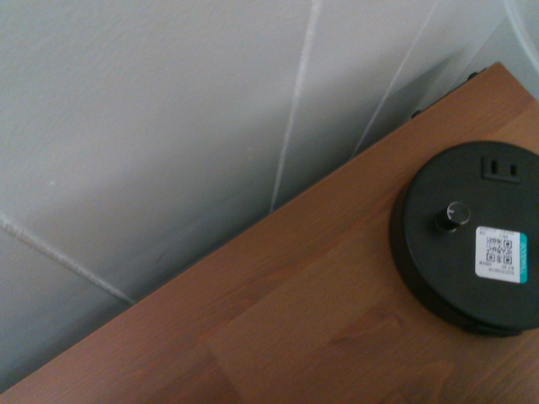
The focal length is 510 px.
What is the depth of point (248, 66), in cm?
23.7
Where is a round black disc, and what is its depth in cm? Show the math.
Position in the image: (468, 240)
Endpoints: (464, 144), (464, 329)
Size in the image = 329 − 144 = 185 px
Real size ≈ 11.6 cm
Distance = focal length × real size / size in the image = 510 × 11.6 / 185 = 32.0 cm
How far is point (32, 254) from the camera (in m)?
0.249
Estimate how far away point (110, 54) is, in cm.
17.4
